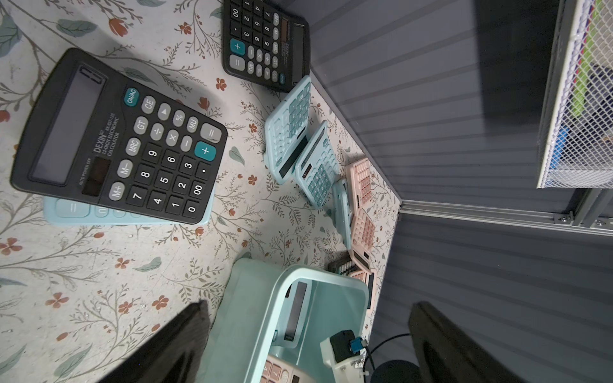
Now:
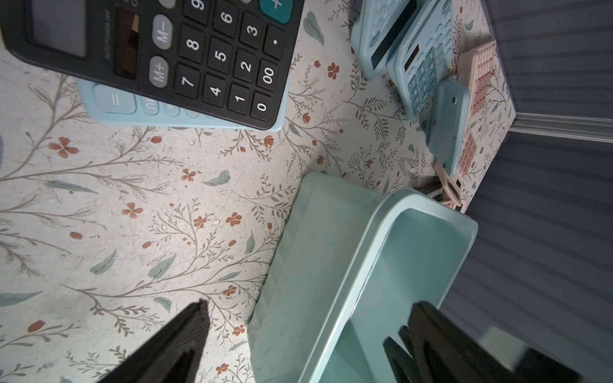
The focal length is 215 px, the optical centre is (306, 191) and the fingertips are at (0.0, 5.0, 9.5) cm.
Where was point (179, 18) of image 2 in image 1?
[138, 160]
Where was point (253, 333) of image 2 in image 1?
out of view
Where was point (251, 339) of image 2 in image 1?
out of view
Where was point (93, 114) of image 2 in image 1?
[49, 218]
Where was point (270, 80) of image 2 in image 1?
[199, 192]
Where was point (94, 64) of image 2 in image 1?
[69, 188]
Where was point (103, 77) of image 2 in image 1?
[73, 195]
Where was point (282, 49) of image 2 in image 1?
[208, 174]
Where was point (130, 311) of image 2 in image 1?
out of view
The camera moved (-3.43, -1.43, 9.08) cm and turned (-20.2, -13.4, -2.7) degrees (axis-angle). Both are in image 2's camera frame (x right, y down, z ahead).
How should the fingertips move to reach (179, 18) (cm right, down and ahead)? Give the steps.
Match in image 1: (138, 160)
Lens distortion: small, but non-square pixels can throw off triangulation
Depth by eye ≈ 13.1 cm
Right of the camera ≈ -7.7 cm
Down from the camera ≈ -9.9 cm
From the fingertips = (right, down, depth) - fingertips = (-7.7, -9.9, 13.1) - (0.0, 5.0, 9.5) = (-7.7, -14.9, 3.6) cm
Between the fingers? no
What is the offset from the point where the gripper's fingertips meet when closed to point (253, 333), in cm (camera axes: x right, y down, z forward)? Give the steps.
Match in image 1: out of view, so can't triangulate
Depth by eye ≈ 28.2 cm
Right of the camera ≈ -6.9 cm
Down from the camera ≈ 17.4 cm
From the fingertips = (right, down, depth) - fingertips = (-6.9, 17.4, 28.2) - (0.0, 5.0, 9.5) = (-6.9, 12.4, 18.7) cm
Between the fingers? no
